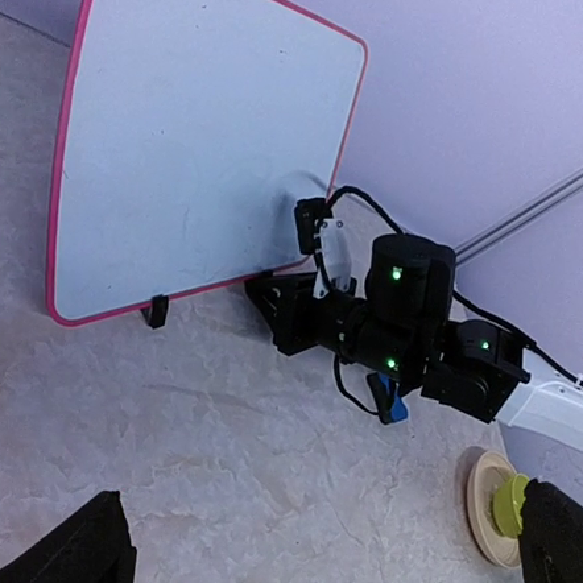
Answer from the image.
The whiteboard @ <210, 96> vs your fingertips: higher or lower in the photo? Higher
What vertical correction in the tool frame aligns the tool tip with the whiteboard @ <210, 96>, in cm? Up: 7.3 cm
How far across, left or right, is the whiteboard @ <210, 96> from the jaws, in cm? Left: 8.5 cm
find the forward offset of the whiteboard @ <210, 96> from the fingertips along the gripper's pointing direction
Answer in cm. About 30.8 cm
